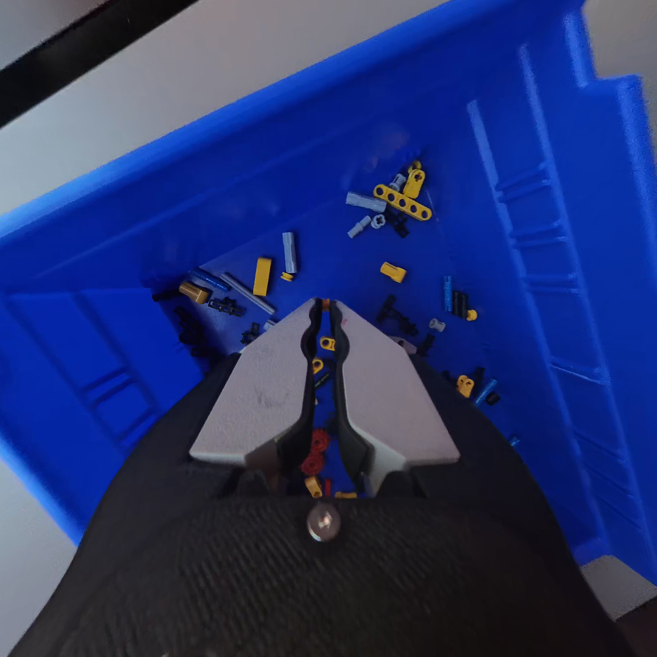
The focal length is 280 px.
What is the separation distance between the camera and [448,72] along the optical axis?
93mm

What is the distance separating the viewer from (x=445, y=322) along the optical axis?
0.193 meters

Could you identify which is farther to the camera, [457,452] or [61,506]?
[61,506]

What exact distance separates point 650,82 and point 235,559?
32.4 centimetres

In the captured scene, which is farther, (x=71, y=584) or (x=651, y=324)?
(x=651, y=324)

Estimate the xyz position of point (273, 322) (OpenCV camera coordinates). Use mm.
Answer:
(-35, -4, 177)

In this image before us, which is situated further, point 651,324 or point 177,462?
point 651,324

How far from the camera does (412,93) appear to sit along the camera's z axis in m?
0.095

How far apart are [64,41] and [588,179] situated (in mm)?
256

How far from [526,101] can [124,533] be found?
0.566 ft

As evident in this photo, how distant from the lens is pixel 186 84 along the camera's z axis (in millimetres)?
155

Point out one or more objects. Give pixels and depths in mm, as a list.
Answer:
- blue plastic bin (246,182): 102 mm
- yellow five-hole beam (402,202): 175 mm

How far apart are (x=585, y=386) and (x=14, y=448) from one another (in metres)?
0.227

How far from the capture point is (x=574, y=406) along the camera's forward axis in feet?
0.492

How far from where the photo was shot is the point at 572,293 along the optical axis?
4.76 inches

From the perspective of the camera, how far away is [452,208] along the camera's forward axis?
6.41 inches

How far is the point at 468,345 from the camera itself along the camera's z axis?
0.649ft

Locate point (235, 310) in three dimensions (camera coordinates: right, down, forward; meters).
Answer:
(-0.058, -0.011, 0.174)
